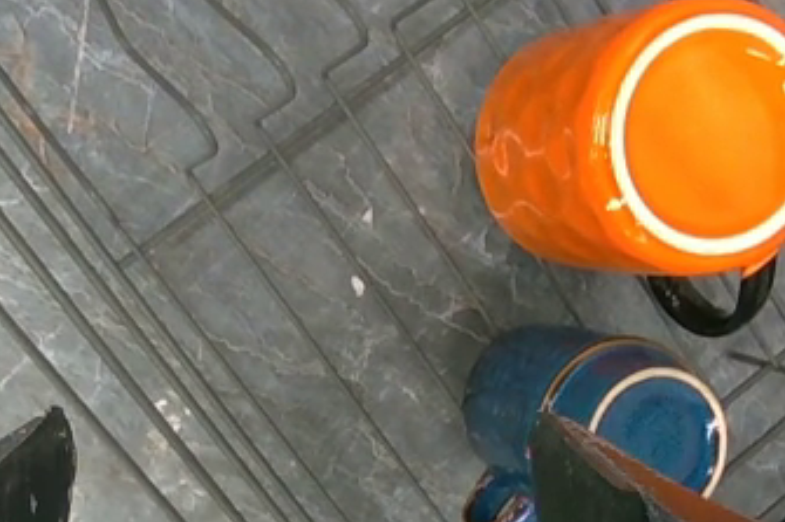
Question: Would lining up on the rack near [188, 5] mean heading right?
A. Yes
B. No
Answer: B. No

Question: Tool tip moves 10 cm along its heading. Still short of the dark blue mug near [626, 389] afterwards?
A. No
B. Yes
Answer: A. No

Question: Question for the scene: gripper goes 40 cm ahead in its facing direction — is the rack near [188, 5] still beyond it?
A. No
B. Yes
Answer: A. No

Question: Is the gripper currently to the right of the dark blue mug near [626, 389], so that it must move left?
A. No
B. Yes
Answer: A. No

